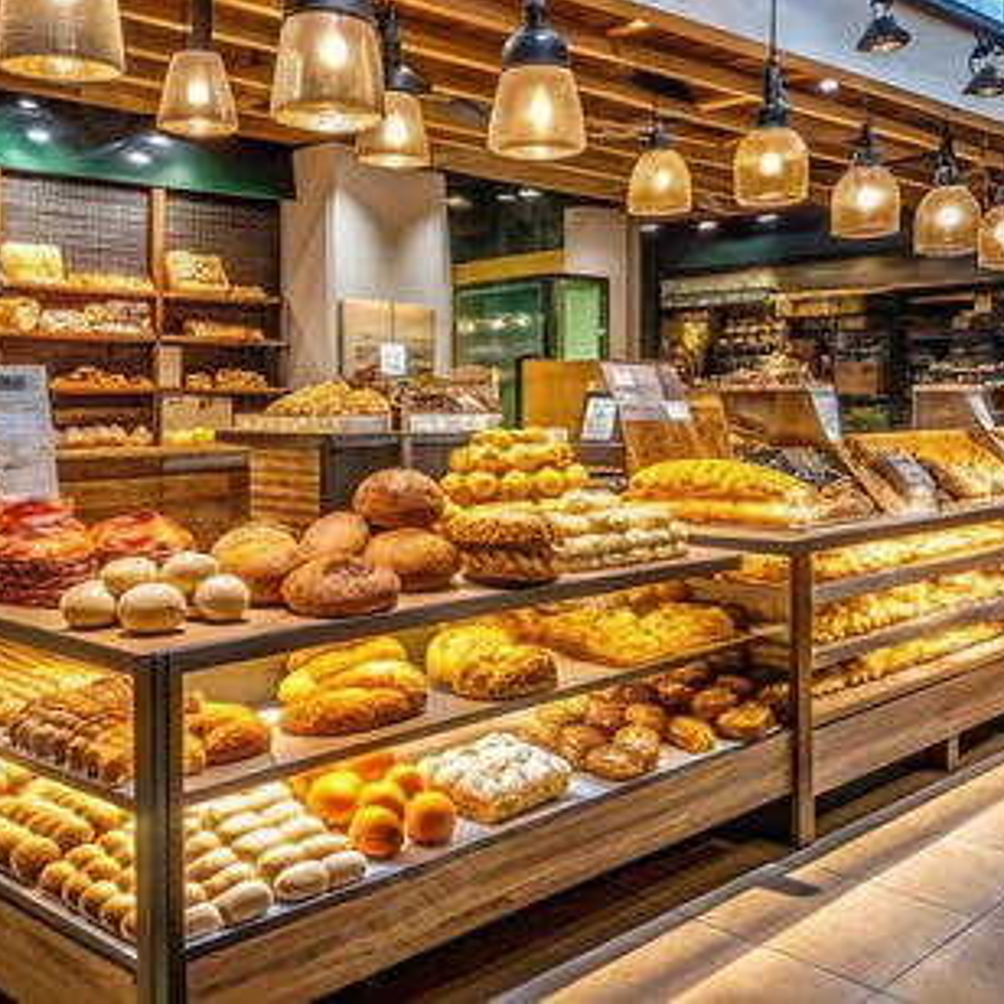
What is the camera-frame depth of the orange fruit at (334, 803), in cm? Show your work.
Edges: (337, 769), (337, 828)
True size parallel to the image plane ~ 14.4 cm
Size in the image = 828 - 769 = 59 px
Focal length ~ 1130 px
Depth = focal length * true size / size in the image = 1130 * 14.4 / 59 = 275.8 cm
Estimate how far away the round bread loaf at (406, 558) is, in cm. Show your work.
Edges: (361, 555), (459, 555)
True size parallel to the image plane ~ 24.2 cm
Size in the image = 459 - 361 = 98 px
Depth = focal length * true size / size in the image = 1130 * 24.2 / 98 = 279.0 cm
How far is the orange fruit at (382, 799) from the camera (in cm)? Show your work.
Edges: (359, 793), (406, 806)
True size parallel to the image plane ~ 11.8 cm
Size in the image = sqrt((406 - 359)**2 + (806 - 793)**2) = 49 px
Depth = focal length * true size / size in the image = 1130 * 11.8 / 49 = 272.1 cm
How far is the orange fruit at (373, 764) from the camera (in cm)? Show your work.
Edges: (347, 769), (395, 755)
True size parallel to the image plane ~ 13.1 cm
Size in the image = sqrt((395 - 347)**2 + (769 - 755)**2) = 50 px
Depth = focal length * true size / size in the image = 1130 * 13.1 / 50 = 296.1 cm
